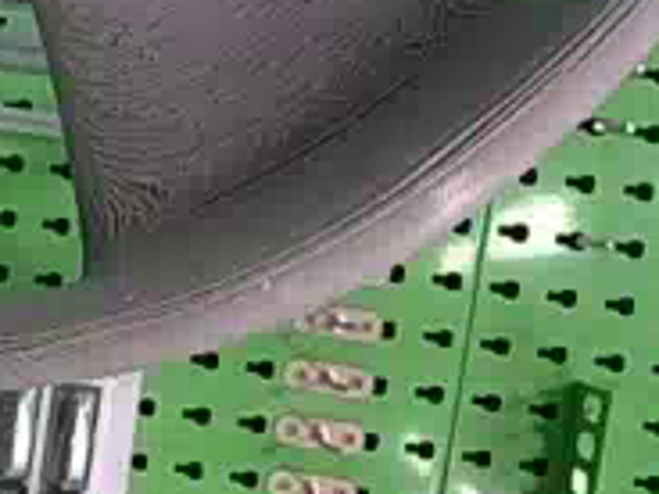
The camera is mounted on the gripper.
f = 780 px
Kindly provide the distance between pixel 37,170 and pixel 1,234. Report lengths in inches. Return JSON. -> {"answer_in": 2.6}
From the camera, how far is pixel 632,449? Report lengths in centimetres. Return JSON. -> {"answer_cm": 70.4}
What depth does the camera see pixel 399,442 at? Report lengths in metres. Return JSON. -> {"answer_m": 0.684}
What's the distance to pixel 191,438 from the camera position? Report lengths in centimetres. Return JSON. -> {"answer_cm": 66.6}
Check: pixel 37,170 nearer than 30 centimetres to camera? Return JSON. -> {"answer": false}
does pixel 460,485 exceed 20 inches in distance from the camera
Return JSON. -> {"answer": true}
